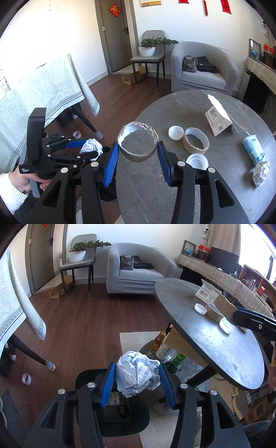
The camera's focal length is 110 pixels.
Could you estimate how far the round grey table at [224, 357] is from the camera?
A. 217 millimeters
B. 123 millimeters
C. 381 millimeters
B. 123 millimeters
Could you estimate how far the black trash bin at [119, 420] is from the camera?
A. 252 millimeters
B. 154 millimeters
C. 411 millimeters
C. 411 millimeters
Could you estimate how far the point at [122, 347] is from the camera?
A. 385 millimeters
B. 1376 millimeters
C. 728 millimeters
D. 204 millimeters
C. 728 millimeters
